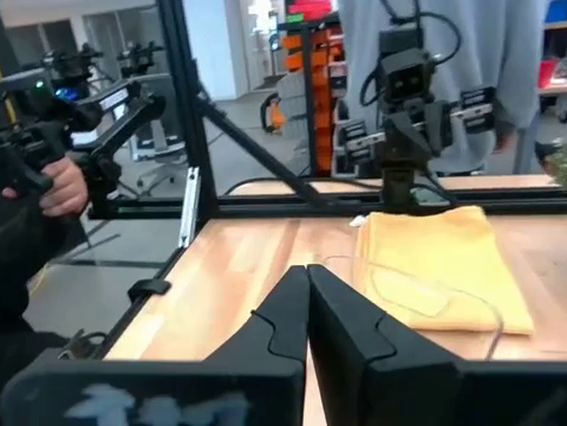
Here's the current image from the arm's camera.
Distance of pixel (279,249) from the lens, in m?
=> 0.613 metres
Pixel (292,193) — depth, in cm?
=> 76.4 centimetres
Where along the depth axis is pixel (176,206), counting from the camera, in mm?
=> 764 millimetres
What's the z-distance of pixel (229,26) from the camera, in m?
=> 4.563 metres
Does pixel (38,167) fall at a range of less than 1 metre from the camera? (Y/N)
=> Y
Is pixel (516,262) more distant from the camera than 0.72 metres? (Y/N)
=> N
